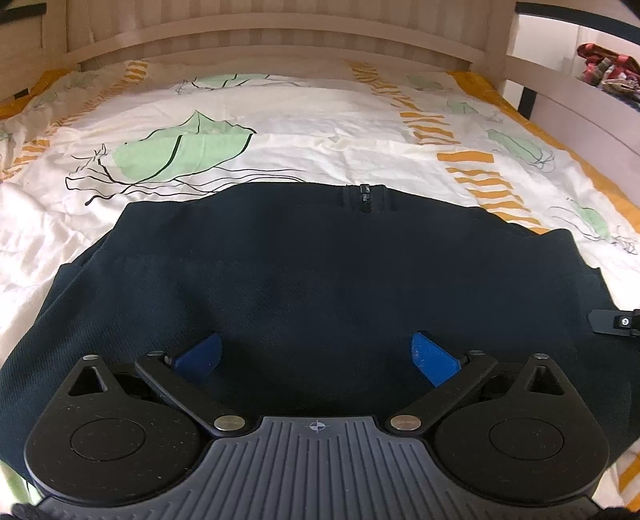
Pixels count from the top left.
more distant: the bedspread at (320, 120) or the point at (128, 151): the bedspread at (320, 120)
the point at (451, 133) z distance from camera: 47.0 cm
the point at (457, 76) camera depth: 86.5 cm
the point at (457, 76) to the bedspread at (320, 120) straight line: 82.9 cm
